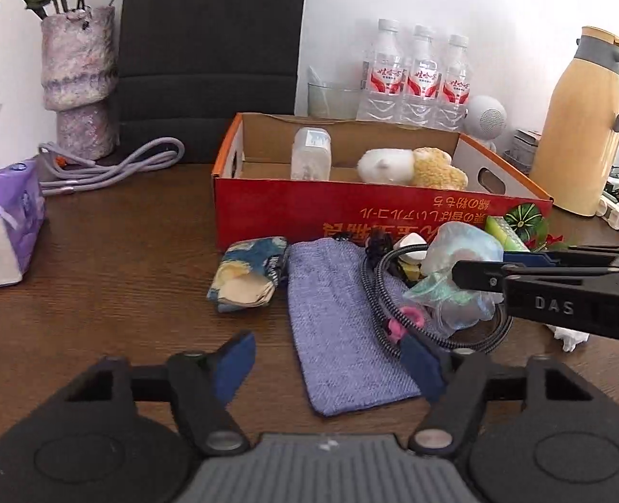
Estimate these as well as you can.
**is the surface at column 343, row 187 further away than 0.4 m from cam**
no

**whether the surface at column 247, row 133 is farther from the viewer than the surface at column 388, row 458**
yes

**Pick the farther one: the surface at column 436, row 373 or the surface at column 124, row 140.**
the surface at column 124, row 140

**distance from the surface at column 247, row 133 to the surface at column 25, row 282, in m? Round it.**
0.33 m

